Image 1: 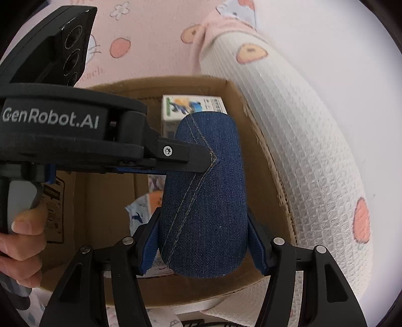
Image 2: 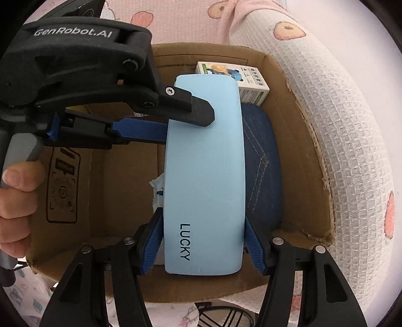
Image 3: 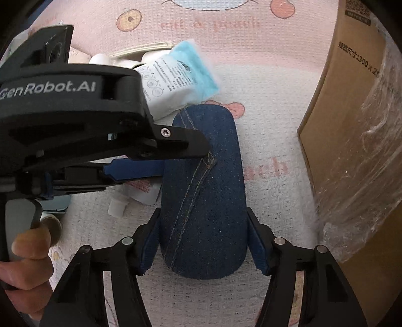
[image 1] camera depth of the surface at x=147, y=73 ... 35.9cm.
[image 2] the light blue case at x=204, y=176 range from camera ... 10.5cm.
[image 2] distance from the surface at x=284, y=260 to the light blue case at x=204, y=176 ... 7.2cm.
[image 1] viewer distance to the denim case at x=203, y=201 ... 9.8cm.
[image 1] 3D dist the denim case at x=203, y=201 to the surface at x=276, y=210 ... 8.4cm.
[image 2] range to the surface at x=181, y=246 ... 9.6cm.
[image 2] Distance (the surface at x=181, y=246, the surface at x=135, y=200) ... 17.5cm.
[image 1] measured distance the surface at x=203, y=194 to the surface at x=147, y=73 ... 41.0cm.
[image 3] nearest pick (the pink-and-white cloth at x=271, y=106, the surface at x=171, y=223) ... The surface at x=171, y=223.
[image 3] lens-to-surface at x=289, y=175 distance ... 12.6cm.
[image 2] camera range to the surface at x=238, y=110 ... 11.6cm.
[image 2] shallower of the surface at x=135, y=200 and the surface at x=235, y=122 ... The surface at x=235, y=122.
